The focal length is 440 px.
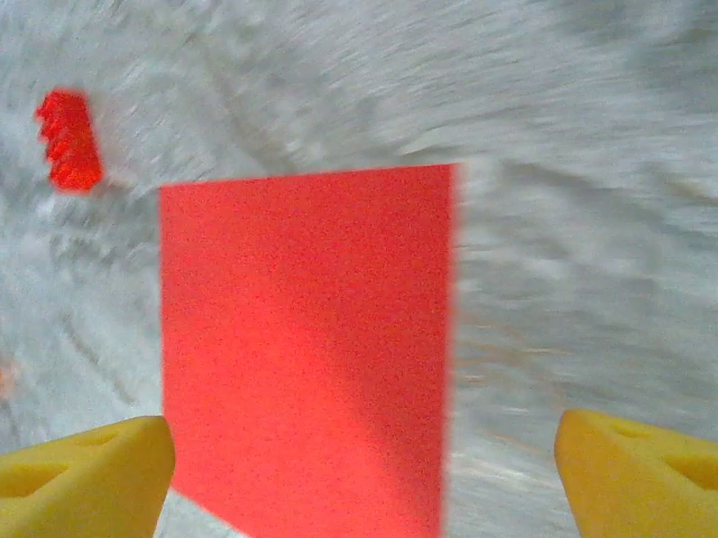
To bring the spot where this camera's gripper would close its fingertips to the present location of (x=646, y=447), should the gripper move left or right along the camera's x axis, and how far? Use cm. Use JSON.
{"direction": "right", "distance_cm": 4.7}

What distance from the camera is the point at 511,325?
14.6 centimetres

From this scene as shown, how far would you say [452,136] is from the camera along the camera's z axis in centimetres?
15.4

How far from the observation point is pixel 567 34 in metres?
0.131

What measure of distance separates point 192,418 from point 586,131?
24.7 cm

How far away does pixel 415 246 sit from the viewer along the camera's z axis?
0.165 meters

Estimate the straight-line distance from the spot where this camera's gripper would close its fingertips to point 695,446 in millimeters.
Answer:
59

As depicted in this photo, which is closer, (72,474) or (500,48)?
(72,474)

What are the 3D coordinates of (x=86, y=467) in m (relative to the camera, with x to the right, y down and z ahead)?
(-0.044, 0.032, 0.069)

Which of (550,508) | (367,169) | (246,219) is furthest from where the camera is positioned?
(246,219)

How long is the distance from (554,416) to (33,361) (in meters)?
0.447

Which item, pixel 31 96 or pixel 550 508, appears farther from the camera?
pixel 31 96

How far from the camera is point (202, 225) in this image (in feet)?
0.785

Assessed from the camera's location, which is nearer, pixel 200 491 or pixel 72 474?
pixel 72 474

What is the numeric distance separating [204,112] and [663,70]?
20.3 cm

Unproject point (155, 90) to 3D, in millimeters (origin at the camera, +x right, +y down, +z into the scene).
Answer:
(-122, -107, 258)

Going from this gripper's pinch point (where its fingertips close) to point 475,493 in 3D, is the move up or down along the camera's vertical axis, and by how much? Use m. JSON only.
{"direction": "down", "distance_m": 0.046}

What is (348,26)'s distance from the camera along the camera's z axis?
0.578ft

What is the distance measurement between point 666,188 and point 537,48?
0.189 ft

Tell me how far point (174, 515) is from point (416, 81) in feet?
0.946

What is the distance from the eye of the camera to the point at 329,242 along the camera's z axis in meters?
0.189

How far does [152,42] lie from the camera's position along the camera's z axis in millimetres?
257

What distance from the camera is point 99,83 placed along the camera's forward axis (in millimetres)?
297

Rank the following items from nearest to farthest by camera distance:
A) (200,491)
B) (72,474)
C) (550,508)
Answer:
(72,474)
(550,508)
(200,491)

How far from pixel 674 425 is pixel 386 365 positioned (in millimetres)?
95

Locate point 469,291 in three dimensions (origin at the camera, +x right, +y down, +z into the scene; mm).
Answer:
(38, 8, 154)

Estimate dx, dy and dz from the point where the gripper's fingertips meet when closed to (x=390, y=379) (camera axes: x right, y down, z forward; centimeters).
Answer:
(1.1, 0.9, 8.2)
